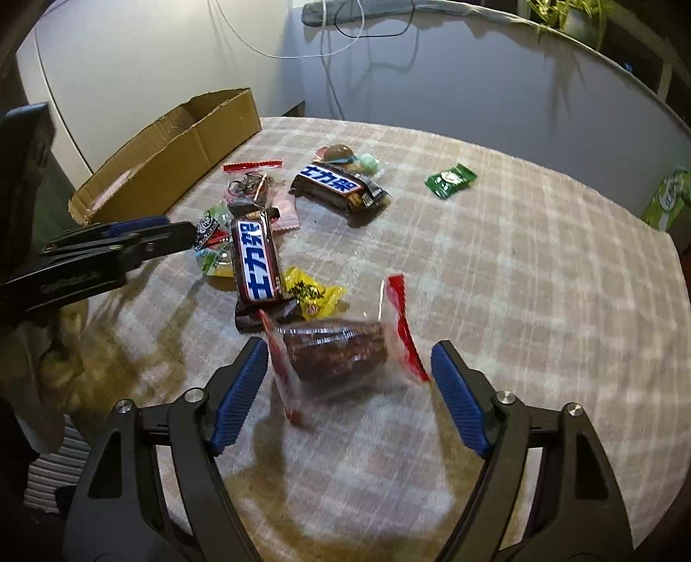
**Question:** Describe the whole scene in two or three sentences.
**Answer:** A table with a pale checked cloth holds a scatter of wrapped candies and snacks, with an open cardboard box at the back left. Two black gripper fingers with blue pads reach in from the bottom on either side of a clear-wrapped brown snack, and another black gripper is visible at the left. Behind the table is a plain light-coloured wall or panel with cables hanging down and a plant at the upper right.

**Question:** Find the depth of point column 280, row 78. No need to be exact. Tell me briefly.
**Answer:** Point column 280, row 78 sits 22 inches from the camera.

**Question:** depth from camera for the yellow candy located at column 309, row 294
No need to be exact. Use a full sentence.
**Answer:** From the viewpoint of this photo, the yellow candy located at column 309, row 294 is 6 inches away.

**Question:** Along the viewing direction, how far away is the brown snack located at column 337, row 350? No need to be exact. Use a full sentence.
**Answer:** The distance between the lens and the brown snack located at column 337, row 350 is 4 inches.

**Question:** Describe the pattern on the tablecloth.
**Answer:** A checked plaid pattern

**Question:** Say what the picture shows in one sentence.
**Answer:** A robotic gripper is positioned around a wrapped brown snack on a cloth-covered table with other wrapped candies and a cardboard box.

